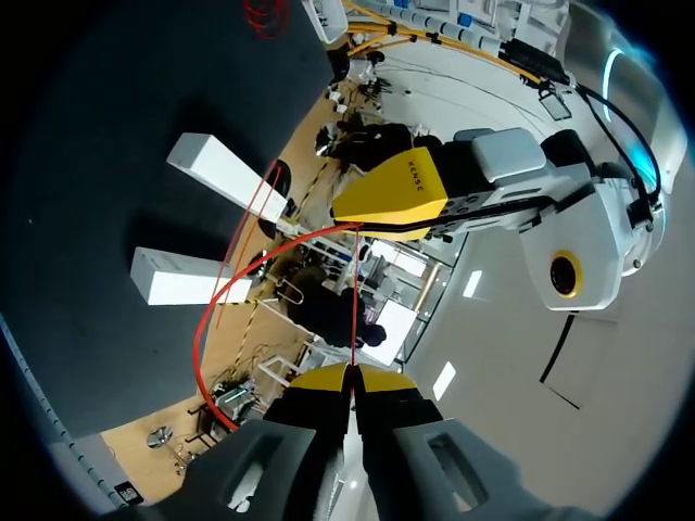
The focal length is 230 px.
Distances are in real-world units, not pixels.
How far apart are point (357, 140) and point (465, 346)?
337.9 cm

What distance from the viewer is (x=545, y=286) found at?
0.107 metres

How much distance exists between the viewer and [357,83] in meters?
1.833

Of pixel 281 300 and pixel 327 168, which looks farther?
pixel 327 168

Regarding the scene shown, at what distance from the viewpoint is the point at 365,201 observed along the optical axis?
3.66 inches

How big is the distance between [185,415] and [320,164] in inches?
118.57

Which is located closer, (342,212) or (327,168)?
(342,212)

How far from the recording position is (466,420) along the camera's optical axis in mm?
1974

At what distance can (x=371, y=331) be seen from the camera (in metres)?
1.727

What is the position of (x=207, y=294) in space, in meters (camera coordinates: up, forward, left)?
(-0.059, 0.393, 0.294)

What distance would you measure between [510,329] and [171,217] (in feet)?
9.994

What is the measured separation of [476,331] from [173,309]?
3791mm

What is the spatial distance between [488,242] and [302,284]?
441.3 centimetres

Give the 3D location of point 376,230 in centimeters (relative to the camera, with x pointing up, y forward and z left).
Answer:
(1.8, 11.4, -1.1)

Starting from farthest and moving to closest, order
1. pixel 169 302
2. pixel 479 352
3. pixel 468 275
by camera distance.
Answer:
pixel 468 275 > pixel 479 352 > pixel 169 302

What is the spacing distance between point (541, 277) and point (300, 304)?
5.507 ft

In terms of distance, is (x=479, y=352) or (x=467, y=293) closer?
(x=479, y=352)

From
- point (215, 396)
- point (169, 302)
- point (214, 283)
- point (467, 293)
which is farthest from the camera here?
point (467, 293)

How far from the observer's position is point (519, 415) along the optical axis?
122.8 centimetres

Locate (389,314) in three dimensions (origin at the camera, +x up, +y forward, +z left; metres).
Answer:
(-0.493, 2.274, -0.364)

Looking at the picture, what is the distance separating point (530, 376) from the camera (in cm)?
141.1

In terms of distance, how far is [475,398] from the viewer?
2.109m

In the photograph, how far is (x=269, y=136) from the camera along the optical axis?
18.81 inches
